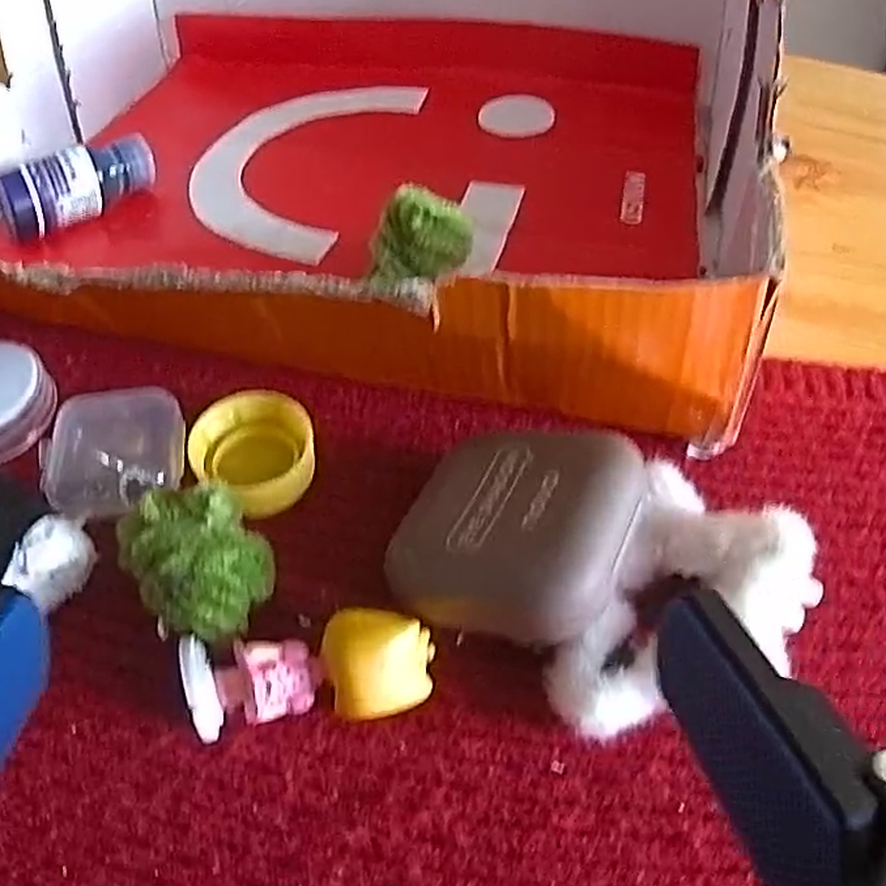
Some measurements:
For grasp planning: is the width of the green yarn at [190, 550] less than 0.045 m? Return a boolean.
=> True
Horizontally speaking, does the green yarn need to move left or right to be in the middle of the image?
=> right
